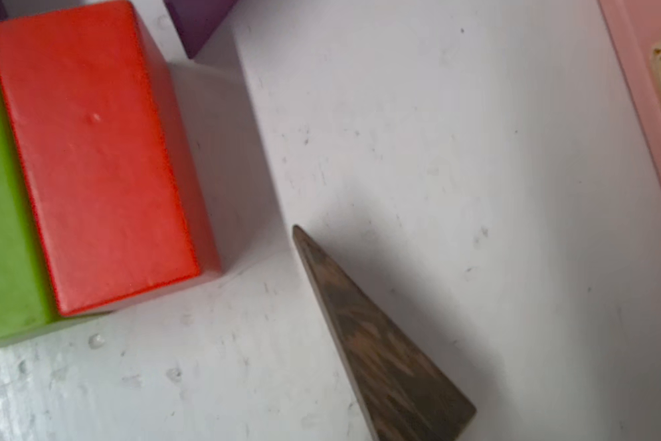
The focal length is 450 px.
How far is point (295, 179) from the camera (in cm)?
13.1
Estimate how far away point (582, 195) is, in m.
0.147
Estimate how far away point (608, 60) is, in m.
0.152
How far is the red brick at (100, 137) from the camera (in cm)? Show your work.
True span ~ 5.9 cm
Endpoints: (67, 9), (142, 294)
Span in the image = sqrt((142 - 67)**2 + (294 - 9)**2) = 295 px
Depth = focal length * true span / span in the image = 450 * 5.9 / 295 = 9.0 cm
